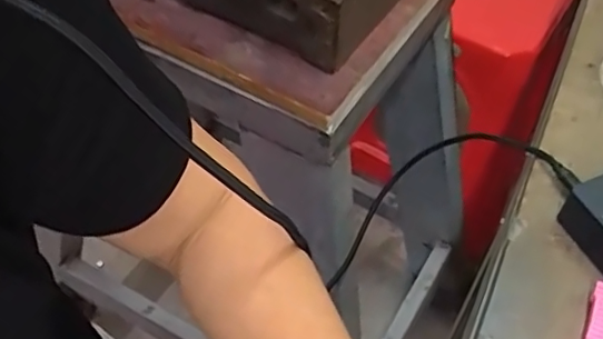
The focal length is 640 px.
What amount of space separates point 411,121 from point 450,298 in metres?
0.45

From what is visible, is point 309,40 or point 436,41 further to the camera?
point 436,41

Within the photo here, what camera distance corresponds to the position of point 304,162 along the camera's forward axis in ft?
1.93

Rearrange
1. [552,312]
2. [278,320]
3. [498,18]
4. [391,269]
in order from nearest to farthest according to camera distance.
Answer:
1. [278,320]
2. [552,312]
3. [498,18]
4. [391,269]

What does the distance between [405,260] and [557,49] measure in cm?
46.8

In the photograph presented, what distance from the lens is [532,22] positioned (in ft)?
3.35

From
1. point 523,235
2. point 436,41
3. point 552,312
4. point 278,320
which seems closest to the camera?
point 278,320

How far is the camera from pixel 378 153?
1182mm

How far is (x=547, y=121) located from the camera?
50.3 centimetres

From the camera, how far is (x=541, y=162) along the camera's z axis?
1.489 feet

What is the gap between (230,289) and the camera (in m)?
0.34

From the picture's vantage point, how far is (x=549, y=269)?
398 mm

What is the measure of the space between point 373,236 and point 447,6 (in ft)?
1.95

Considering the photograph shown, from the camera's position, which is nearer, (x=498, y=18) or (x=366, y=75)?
(x=366, y=75)

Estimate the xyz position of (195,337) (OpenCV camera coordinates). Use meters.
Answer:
(-0.154, 0.245, 0.939)

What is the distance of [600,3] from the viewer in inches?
22.86

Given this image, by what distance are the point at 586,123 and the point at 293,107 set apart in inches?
9.41

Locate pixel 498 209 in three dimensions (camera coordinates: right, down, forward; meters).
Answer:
(0.297, 0.060, 0.941)

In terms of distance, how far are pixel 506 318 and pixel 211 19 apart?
1.233 feet

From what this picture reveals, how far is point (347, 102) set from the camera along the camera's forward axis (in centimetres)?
54.7

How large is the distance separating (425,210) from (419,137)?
220mm

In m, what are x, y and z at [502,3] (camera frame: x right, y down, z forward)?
(0.335, -0.276, 1.047)

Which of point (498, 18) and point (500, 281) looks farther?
point (498, 18)
